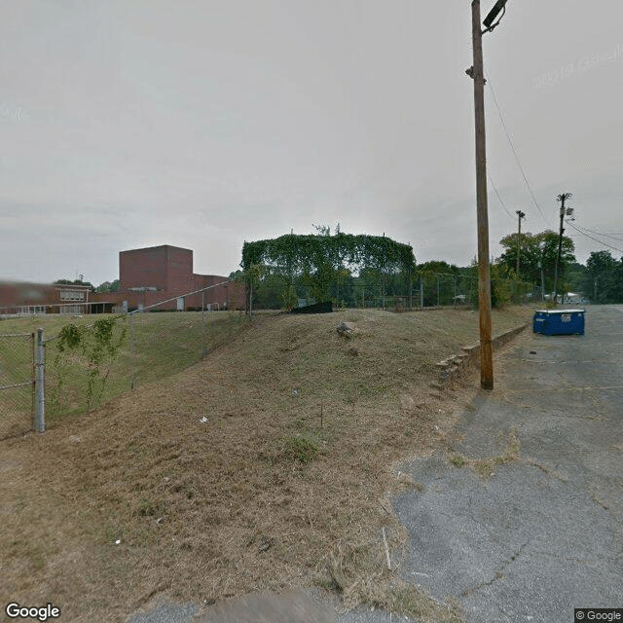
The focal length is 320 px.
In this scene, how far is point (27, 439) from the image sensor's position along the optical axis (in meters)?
4.70

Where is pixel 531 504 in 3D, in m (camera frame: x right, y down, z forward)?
(2.05, 1.80, 3.00)

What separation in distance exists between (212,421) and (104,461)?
1.39 metres

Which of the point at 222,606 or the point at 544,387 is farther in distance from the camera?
the point at 544,387

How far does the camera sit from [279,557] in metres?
2.38

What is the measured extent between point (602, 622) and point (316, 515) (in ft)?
6.30

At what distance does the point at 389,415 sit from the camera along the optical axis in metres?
5.04

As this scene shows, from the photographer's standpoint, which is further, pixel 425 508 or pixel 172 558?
pixel 425 508

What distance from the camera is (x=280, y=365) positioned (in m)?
7.54

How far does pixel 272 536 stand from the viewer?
8.42ft

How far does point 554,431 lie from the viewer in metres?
4.66

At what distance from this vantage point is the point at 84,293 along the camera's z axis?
4909 cm

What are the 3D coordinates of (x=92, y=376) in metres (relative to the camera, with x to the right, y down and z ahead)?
(-4.05, 1.20, 5.96)

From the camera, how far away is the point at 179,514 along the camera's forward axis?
9.32ft

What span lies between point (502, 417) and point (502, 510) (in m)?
2.79

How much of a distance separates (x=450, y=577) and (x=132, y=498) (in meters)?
2.82

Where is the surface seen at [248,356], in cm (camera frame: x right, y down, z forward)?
(-165, 119, 845)

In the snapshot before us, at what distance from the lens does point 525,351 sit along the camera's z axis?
10.9 metres

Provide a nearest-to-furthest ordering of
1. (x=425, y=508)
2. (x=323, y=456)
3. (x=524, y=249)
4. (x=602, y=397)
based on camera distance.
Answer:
(x=425, y=508) → (x=323, y=456) → (x=602, y=397) → (x=524, y=249)

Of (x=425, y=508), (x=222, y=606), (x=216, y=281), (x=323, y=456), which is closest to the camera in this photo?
(x=222, y=606)

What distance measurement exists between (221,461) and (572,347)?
514 inches

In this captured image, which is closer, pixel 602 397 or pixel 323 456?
pixel 323 456

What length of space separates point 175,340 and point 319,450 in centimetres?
998
